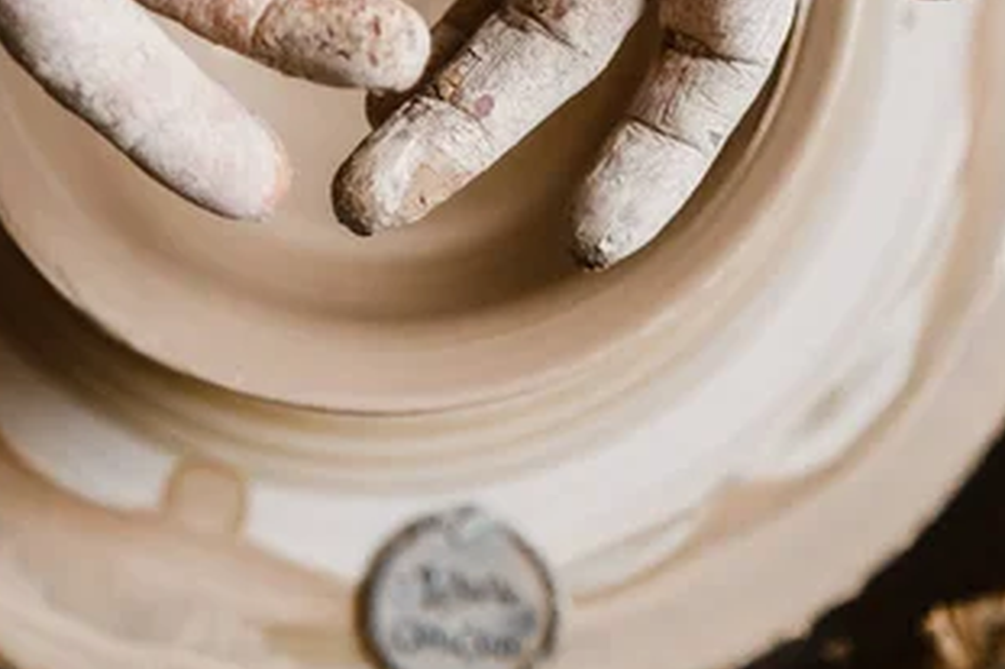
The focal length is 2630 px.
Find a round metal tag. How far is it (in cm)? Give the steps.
Pixel: (457, 609)
Endpoints: (360, 596), (557, 622)
Size in the image = sqrt((557 - 360)**2 + (622 - 596)**2) = 199 px
Actual size ~ 3.8 cm
Distance = focal length * actual size / size in the image = 2630 * 3.8 / 199 = 50.2 cm
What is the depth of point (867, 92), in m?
0.50
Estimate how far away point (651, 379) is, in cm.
50.2
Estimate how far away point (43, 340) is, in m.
0.51
